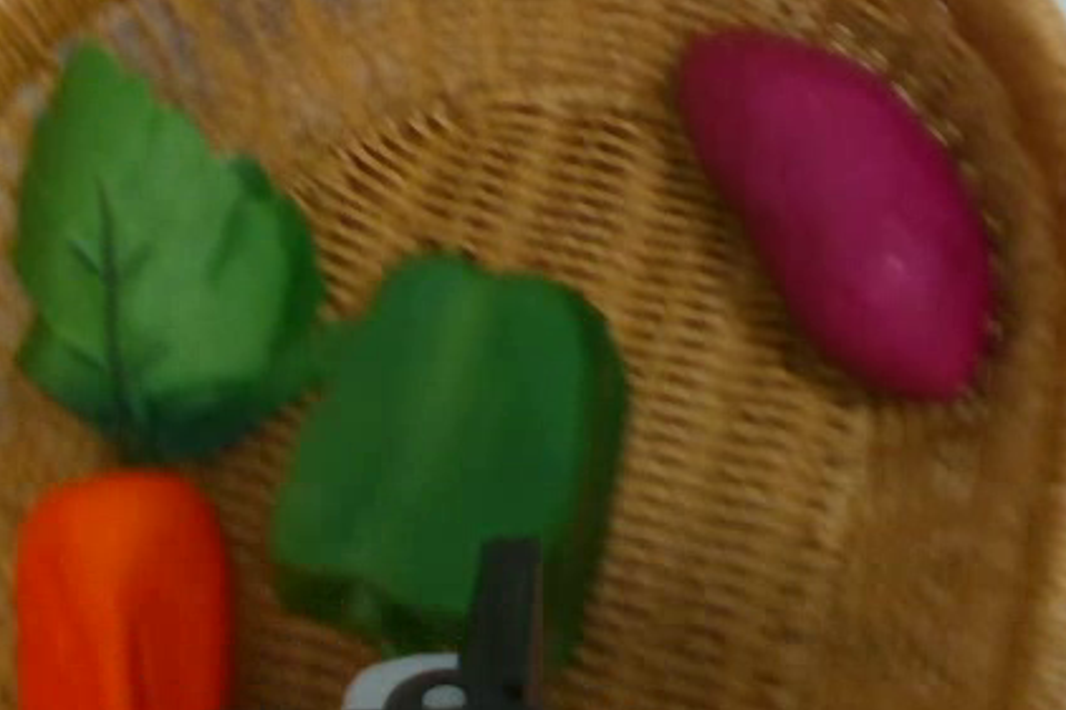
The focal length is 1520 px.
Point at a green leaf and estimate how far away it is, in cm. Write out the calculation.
Location: (157, 264)
Edge pixels: (56, 401), (242, 155)
Size in the image = √((242 - 56)² + (401 - 155)²) = 308 px
Real size ≈ 7.2 cm
Distance = focal length · real size / size in the image = 1520 · 7.2 / 308 = 35.5 cm
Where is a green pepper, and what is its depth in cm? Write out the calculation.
Location: (458, 438)
Edge pixels: (305, 424), (611, 501)
Size in the image = √((611 - 305)² + (501 - 424)²) = 316 px
Real size ≈ 6.4 cm
Distance = focal length · real size / size in the image = 1520 · 6.4 / 316 = 30.8 cm
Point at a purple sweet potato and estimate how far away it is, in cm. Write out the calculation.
Location: (842, 210)
Edge pixels: (758, 258), (945, 148)
Size in the image = √((945 - 758)² + (258 - 148)²) = 217 px
Real size ≈ 4.7 cm
Distance = focal length · real size / size in the image = 1520 · 4.7 / 217 = 32.9 cm
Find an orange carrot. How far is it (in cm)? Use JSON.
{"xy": [119, 683], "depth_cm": 30.4}
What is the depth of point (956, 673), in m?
0.29
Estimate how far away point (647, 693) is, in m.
0.33
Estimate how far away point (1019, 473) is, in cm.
29.4
